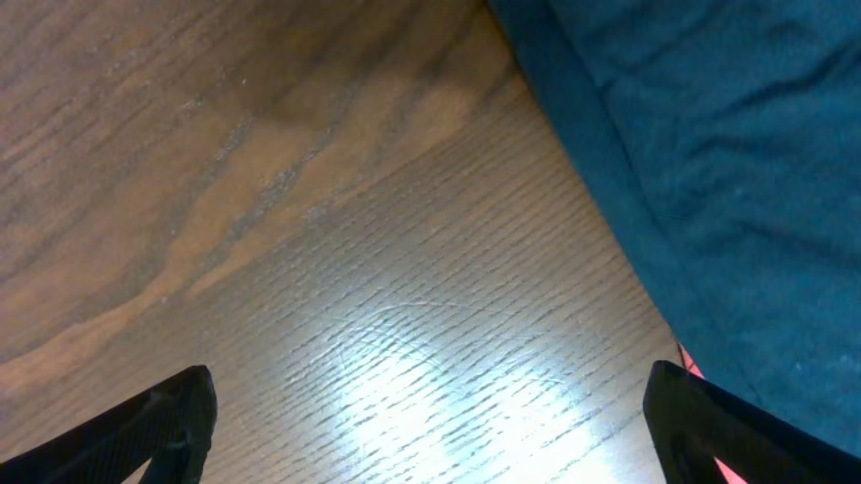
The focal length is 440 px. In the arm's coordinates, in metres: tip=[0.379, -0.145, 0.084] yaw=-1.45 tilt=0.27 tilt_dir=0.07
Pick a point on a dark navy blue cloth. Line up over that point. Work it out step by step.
Dark navy blue cloth: at (697, 92)
Going straight down, the gripper lands at: (424, 286)
Error right in the image: about 0.100 m
Error up in the image: about 0.079 m
Image right, in the arm's axes = (cos(yaw), sin(yaw)) = (cos(-1.45), sin(-1.45)) = (0.121, -0.993)
Image up, in the arm's axes = (-sin(yaw), cos(yaw)) = (0.993, 0.121)
Move = error right * image right + error up * image up = 0.100 * (0.121, -0.993) + 0.079 * (0.993, 0.121) = (0.091, -0.090) m
Goal = tip + move = (0.379, -0.145) + (0.091, -0.090) = (0.470, -0.235) m
Length of the move = sqrt(0.091^2 + (-0.090)^2) = 0.128 m
Already lined up (within 0.02 m)? 0.128 >= 0.02, so no
